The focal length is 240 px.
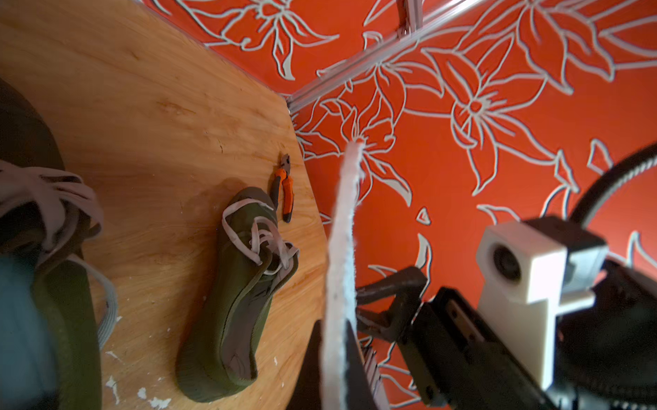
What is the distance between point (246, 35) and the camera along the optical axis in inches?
19.01

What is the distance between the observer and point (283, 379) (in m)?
0.367

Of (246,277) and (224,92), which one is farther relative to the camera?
(224,92)

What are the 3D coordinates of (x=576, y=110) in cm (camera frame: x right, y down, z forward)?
(53.6, -19.2, 49.3)

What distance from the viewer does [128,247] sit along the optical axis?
24.3 cm

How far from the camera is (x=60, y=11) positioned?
25.0cm

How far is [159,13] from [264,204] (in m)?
0.347

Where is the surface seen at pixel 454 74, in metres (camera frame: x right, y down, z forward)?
(0.322, -0.313, 0.586)

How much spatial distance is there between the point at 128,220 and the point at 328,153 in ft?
1.811

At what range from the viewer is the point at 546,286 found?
13.9cm

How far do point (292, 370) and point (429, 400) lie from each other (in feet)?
0.814

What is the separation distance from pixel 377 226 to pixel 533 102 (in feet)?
1.486

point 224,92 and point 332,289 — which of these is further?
point 224,92

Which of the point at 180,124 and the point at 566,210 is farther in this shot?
the point at 566,210

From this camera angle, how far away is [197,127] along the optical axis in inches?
14.48

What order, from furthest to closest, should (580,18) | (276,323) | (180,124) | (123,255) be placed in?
(580,18), (276,323), (180,124), (123,255)

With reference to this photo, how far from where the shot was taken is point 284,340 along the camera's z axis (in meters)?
0.393

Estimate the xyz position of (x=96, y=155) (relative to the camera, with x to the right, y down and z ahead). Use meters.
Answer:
(-0.235, -0.047, 0.241)

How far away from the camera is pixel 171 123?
0.331 metres

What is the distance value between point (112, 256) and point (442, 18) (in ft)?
2.538

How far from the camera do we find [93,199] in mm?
155

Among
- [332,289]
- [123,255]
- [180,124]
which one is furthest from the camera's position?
[180,124]

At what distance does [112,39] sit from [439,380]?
0.504 metres
